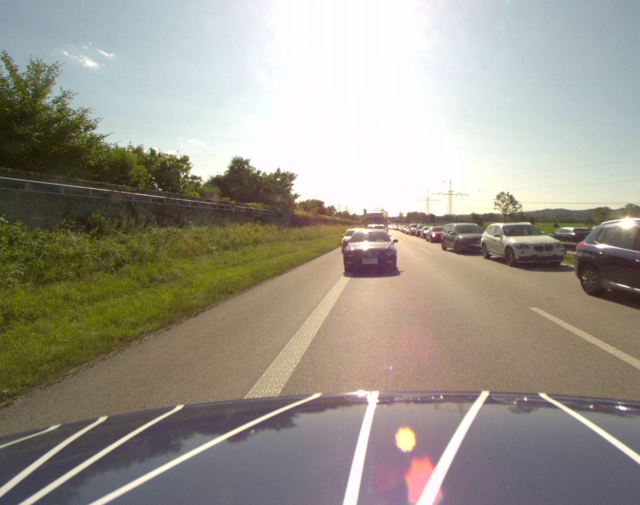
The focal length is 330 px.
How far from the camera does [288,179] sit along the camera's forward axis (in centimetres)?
3312

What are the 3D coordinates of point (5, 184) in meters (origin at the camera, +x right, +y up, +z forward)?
(-7.12, 1.65, 8.90)

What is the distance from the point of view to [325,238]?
3794 cm

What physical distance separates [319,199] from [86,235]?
1889 inches

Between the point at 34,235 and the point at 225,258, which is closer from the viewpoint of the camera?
the point at 34,235

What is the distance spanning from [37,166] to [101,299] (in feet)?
16.2

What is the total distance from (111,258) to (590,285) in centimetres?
1171

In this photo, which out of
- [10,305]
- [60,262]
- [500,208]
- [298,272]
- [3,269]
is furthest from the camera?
[500,208]

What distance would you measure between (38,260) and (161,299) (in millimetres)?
2990

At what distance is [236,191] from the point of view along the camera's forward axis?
27129mm

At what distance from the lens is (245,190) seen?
997 inches

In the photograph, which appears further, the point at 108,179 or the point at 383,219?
the point at 383,219

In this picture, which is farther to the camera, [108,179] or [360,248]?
[108,179]

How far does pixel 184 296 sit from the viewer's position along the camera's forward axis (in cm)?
854

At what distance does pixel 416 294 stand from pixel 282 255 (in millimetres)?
12037

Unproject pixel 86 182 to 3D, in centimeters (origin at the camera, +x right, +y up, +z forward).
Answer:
(-760, 242, 1237)

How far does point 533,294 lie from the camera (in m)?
6.81

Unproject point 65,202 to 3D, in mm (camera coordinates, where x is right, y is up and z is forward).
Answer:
(-6851, 1445, 10366)

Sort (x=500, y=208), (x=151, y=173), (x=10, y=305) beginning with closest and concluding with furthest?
(x=10, y=305) < (x=151, y=173) < (x=500, y=208)

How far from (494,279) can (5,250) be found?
1155cm

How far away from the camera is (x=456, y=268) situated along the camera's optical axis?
11.6 m

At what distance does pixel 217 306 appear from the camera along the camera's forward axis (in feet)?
25.6

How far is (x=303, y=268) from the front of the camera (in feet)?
45.4
